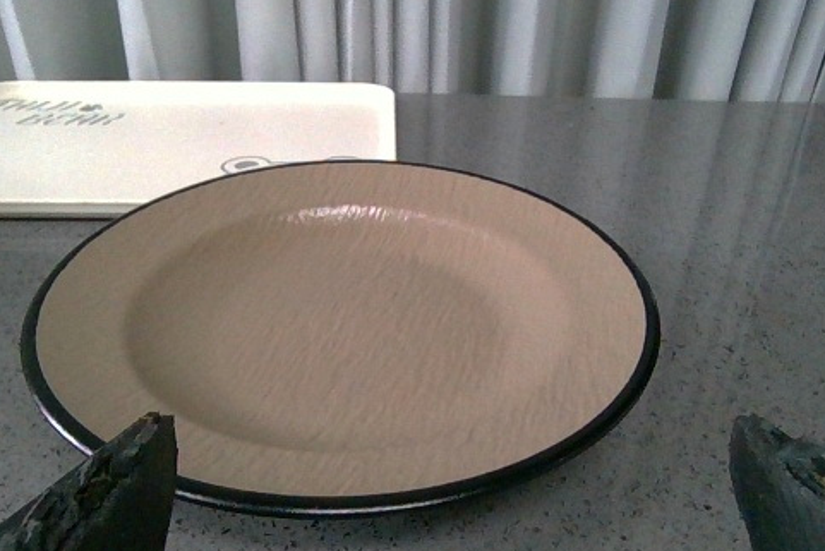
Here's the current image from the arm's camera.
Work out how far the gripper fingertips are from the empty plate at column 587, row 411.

10.8 centimeters

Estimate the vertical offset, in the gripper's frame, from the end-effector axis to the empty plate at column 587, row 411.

6.0 centimeters down

